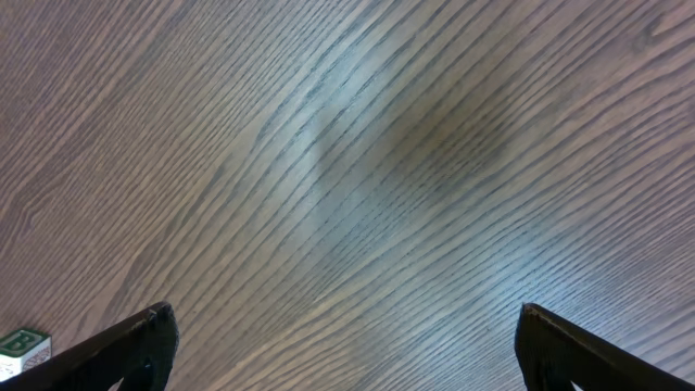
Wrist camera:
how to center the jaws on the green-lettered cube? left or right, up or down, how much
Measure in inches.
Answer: Left 10.8 in, down 6.8 in
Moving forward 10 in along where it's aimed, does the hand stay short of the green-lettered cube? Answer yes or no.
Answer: No
